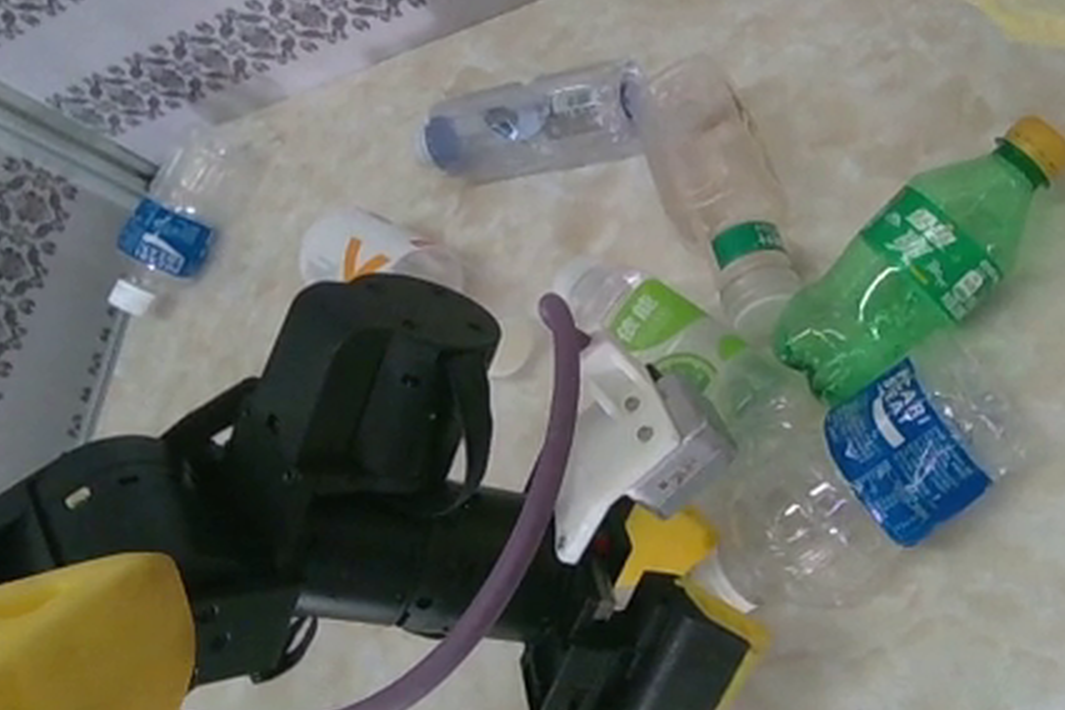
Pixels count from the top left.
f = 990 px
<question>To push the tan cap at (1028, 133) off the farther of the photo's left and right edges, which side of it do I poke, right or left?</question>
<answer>right</answer>
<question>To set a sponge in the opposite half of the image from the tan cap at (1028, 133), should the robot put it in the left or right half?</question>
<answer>left</answer>
